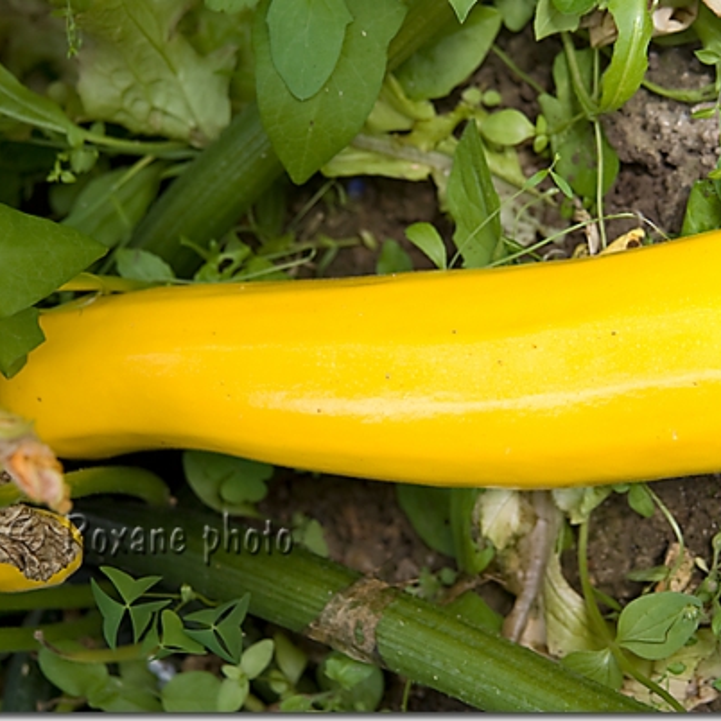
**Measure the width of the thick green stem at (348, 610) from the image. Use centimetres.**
1.9 cm.

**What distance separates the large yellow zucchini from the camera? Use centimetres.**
36.2 cm.

